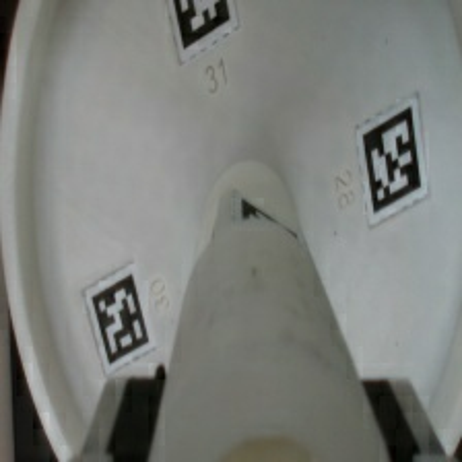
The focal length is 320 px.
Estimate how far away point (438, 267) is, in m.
0.143
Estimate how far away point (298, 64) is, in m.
0.133
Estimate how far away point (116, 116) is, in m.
0.138
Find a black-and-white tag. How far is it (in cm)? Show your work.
Location: (390, 145)
Endpoints: (362, 165), (423, 156)
Apparent size = sqrt((423 - 362)**2 + (165 - 156)**2) = 62 px
True size ~ 2.5 cm
Distance from the camera = focal length * true size / apparent size = 320 * 2.5 / 62 = 12.9 cm
